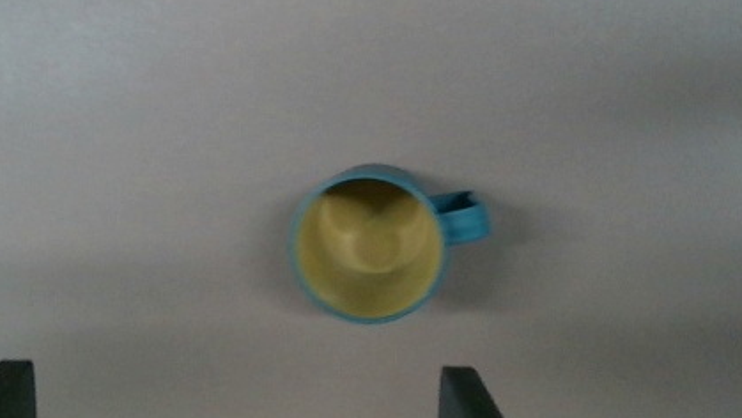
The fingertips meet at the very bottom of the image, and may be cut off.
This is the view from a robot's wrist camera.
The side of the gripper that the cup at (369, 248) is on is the right.
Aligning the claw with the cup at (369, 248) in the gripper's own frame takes 0.066 m right and 0.030 m down.
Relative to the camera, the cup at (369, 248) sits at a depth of 0.445 m.
